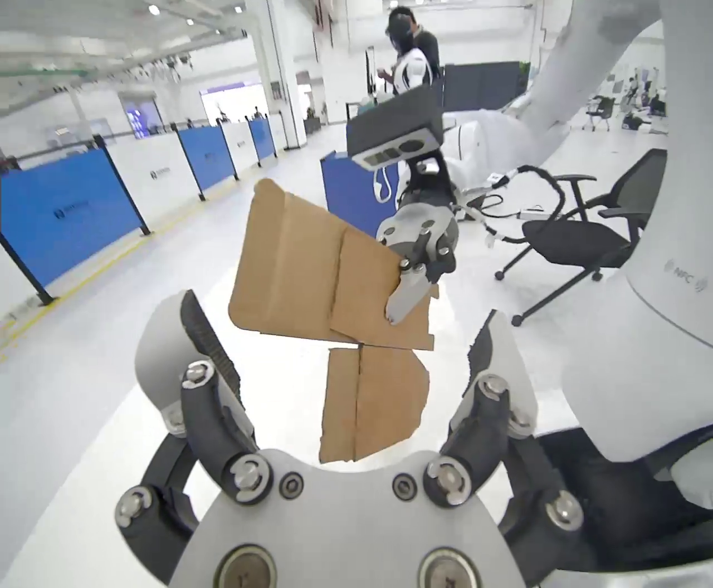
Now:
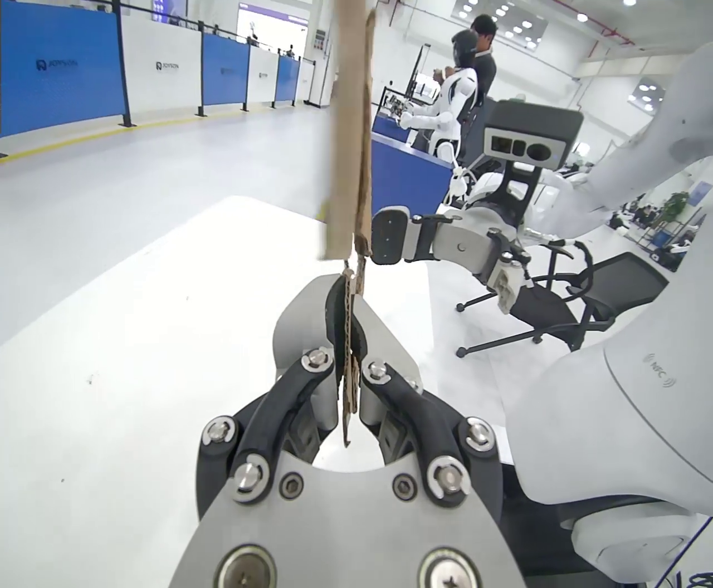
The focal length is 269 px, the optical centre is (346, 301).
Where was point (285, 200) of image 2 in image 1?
hidden
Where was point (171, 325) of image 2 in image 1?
hidden
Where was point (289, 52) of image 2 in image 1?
[256, 114]
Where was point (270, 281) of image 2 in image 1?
hidden
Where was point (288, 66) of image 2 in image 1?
[259, 126]
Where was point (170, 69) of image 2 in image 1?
[163, 174]
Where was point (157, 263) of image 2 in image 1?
hidden
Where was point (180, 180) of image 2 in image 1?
[203, 262]
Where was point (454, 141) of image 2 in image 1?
hidden
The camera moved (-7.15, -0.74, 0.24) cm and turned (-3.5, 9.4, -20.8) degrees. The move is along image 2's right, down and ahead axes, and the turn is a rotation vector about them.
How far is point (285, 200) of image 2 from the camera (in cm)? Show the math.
Match in image 1: hidden, so can't triangulate
Depth by eye: about 248.1 cm
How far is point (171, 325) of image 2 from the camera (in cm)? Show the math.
Match in image 1: hidden, so can't triangulate
Depth by eye: about 39.5 cm
